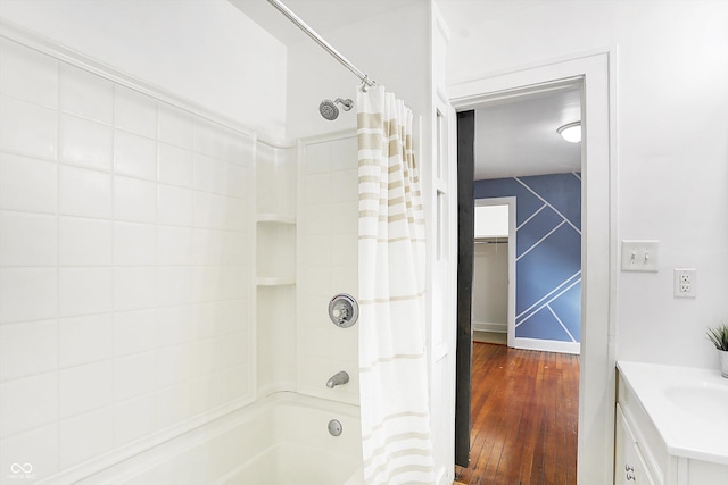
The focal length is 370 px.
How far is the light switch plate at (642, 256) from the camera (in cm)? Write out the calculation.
Endpoints: (620, 256), (658, 256)
True size ≈ 15.9 cm
Size in the image = 658 - 620 = 38 px
Distance = focal length · true size / size in the image = 370 · 15.9 / 38 = 154.8 cm
